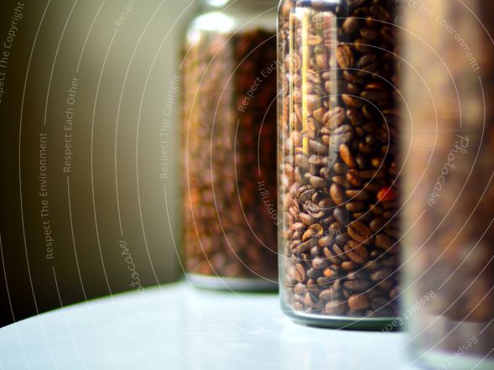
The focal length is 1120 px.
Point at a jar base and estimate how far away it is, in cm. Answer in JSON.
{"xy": [343, 320], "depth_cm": 51.3}
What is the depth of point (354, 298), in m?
0.51
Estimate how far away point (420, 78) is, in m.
0.46
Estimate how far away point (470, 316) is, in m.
0.43
